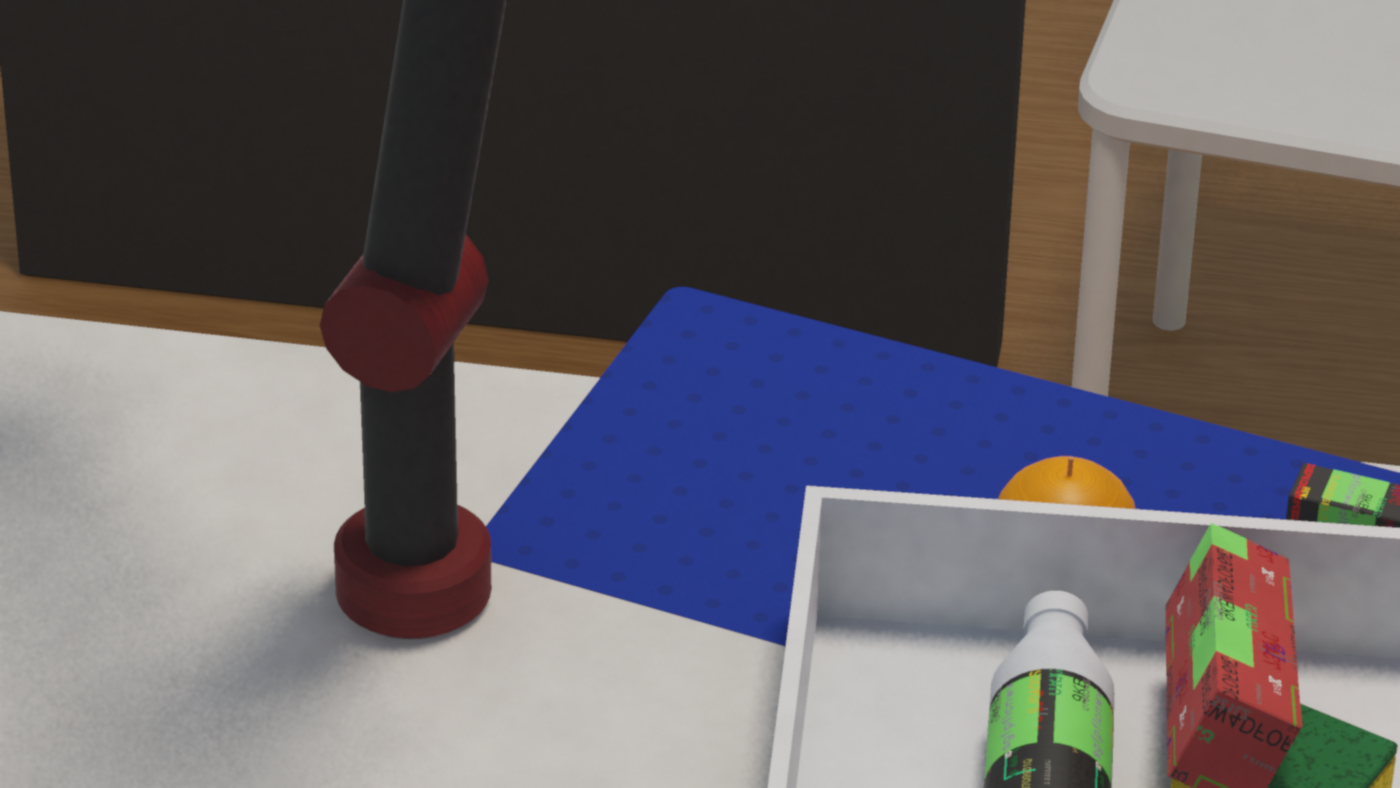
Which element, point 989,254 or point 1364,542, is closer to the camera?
point 1364,542

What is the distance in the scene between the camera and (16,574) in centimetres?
211.0

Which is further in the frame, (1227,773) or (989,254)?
(989,254)

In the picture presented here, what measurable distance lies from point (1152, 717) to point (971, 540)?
0.389ft

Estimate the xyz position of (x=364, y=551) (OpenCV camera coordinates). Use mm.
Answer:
(-160, 75, 2072)

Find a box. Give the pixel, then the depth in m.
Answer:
[1231,665], 1.881 m

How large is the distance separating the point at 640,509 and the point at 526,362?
1.529 meters

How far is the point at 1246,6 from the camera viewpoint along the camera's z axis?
3.277m

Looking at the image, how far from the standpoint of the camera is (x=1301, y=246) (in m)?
3.837

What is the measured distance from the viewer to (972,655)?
206.5 cm

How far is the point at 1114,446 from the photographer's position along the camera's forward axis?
2205 mm

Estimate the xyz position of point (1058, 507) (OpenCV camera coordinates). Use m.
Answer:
(0.168, 0.053, 2.041)

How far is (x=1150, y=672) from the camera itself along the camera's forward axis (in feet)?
6.750

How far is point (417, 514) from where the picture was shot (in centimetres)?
204.5

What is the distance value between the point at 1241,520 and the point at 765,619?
23.3 centimetres

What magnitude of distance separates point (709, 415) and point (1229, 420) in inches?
57.99

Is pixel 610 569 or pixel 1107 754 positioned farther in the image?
pixel 610 569

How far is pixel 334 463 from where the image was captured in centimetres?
218.5
